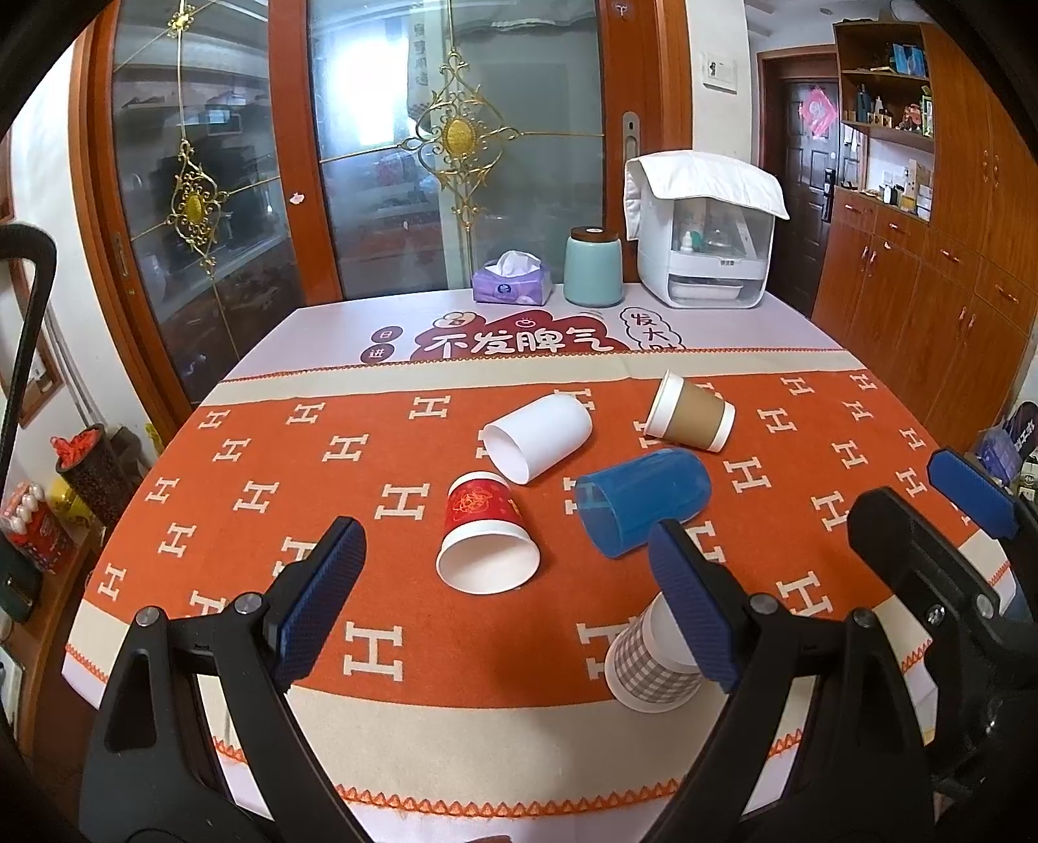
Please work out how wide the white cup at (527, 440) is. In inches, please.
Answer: 2.4 in
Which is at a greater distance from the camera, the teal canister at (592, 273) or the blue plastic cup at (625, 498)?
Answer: The teal canister
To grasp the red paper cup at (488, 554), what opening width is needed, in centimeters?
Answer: 6.4 cm
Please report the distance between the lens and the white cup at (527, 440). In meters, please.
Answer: 0.352 m
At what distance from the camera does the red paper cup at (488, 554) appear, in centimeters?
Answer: 27.9 cm
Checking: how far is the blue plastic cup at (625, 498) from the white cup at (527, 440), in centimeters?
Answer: 10.6 cm
